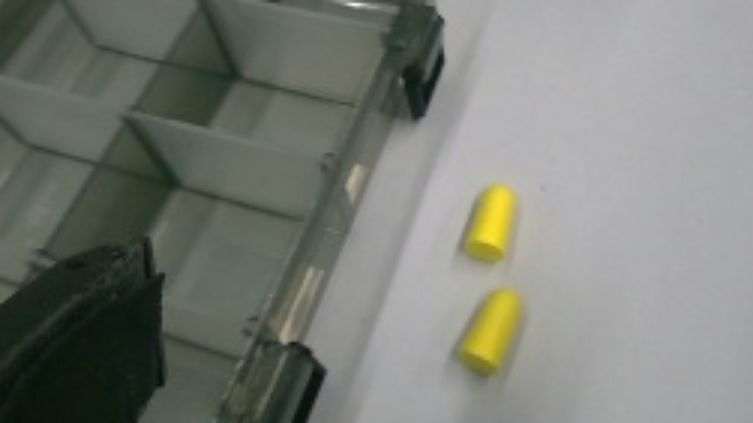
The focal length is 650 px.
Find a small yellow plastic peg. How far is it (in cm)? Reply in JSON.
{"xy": [493, 325], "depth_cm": 18.5}
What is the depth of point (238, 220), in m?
0.215
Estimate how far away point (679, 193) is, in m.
0.214
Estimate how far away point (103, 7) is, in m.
0.231
